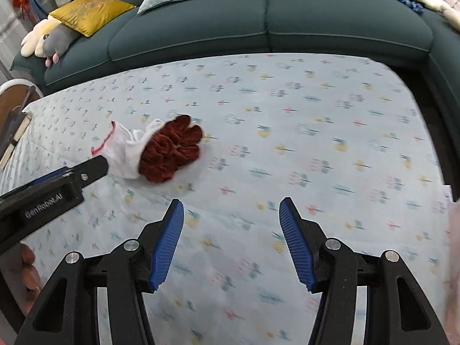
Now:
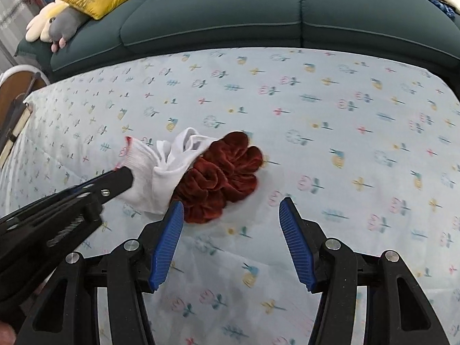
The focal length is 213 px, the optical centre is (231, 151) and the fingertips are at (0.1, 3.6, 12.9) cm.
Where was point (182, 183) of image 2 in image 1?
[144, 149]
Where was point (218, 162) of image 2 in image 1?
[169, 135]
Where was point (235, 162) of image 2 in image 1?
[182, 135]
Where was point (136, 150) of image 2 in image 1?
[117, 130]
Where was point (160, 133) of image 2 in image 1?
[136, 125]
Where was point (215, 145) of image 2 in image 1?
[168, 124]
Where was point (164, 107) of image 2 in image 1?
[140, 107]
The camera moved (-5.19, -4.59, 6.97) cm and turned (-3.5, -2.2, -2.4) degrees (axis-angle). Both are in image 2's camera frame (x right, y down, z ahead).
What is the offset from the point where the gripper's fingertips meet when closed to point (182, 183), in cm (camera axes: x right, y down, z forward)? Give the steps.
In image 1: (144, 149)
Lens distortion: small
Without the rotation = (144, 149) rotated by (3.5, 2.2, 2.4) degrees = (154, 133)
Parallax in y = 133 - 183 = -50 px
Pixels from centre = 133 - 151 = -18 px
Depth = (focal length · move down - pixels from centre · move ahead) / parallax = (213 · (-4.59) - (-18) · 6.97) / (-50) = (-977.67 - (-125.46)) / (-50) = -852.21 / (-50) = 17.0 cm
Right of the camera = (x - centre x) · depth / focal length = (182 - 231) · 17.0 / 213 = -3.9 cm
Down from the camera = (y - centre y) · depth / focal length = (183 - 151) · 17.0 / 213 = 2.6 cm
From the fingertips = (right, down, depth) - fingertips = (-3.9, 2.6, 17.0) - (0.1, 3.6, 12.9) = (-4.0, -1.0, 4.1) cm
Is that point where the fingertips would close? no
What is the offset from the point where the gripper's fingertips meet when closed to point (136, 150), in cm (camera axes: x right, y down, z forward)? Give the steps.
In image 1: (117, 130)
Lens distortion: too large to triangulate
Depth by eye ≈ 16.0 cm
Right of the camera ≈ -7.7 cm
Down from the camera ≈ -0.1 cm
From the fingertips = (right, down, depth) - fingertips = (-7.7, -0.1, 16.0) - (0.1, 3.6, 12.9) = (-7.8, -3.7, 3.1) cm
Is that point where the fingertips would close? no
